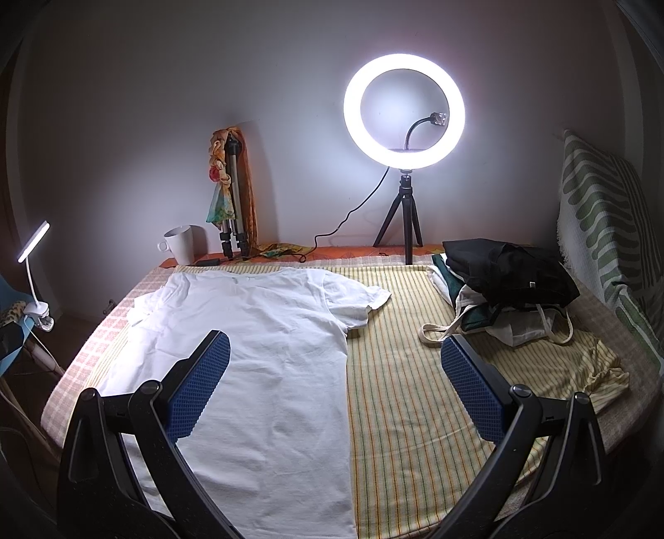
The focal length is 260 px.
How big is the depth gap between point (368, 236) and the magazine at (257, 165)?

No magazine in view.

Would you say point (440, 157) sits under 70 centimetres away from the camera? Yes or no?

Yes.

